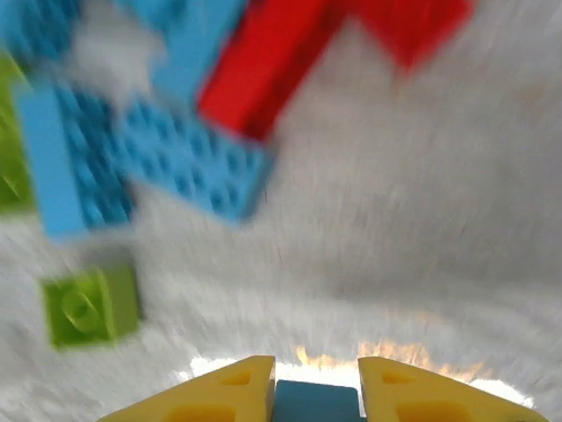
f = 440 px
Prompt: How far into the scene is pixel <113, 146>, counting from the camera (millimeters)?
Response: 188 millimetres, roughly.

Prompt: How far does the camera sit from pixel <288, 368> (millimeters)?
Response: Roughly 188 millimetres.

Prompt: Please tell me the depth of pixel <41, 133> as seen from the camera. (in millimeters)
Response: 181 millimetres.

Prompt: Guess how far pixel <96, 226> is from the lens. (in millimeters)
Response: Approximately 183 millimetres.

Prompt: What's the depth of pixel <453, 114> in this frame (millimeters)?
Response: I'd say 168 millimetres.

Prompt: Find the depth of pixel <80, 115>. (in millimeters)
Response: 187 millimetres or so.

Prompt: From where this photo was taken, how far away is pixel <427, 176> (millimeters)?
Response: Maybe 171 millimetres.

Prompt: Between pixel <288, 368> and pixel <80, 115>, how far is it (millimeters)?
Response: About 137 millimetres apart.

